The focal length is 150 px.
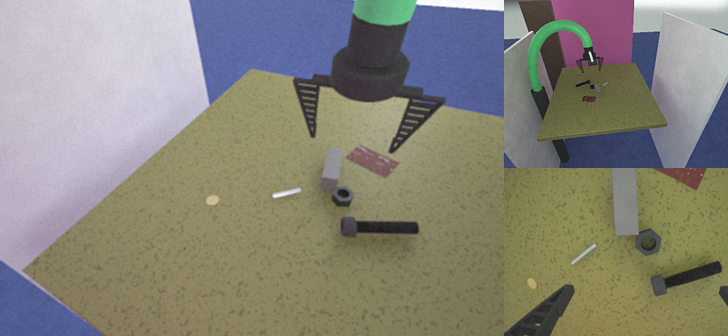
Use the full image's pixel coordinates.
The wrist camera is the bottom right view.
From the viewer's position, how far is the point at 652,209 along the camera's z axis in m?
0.197

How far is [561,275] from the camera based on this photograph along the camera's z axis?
0.247 metres

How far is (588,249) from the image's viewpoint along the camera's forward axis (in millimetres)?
218

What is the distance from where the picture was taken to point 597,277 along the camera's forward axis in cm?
23.9

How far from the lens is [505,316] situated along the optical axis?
1.042 ft

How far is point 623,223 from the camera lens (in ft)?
0.577

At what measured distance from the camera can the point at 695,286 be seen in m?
0.222

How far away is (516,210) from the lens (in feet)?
0.728
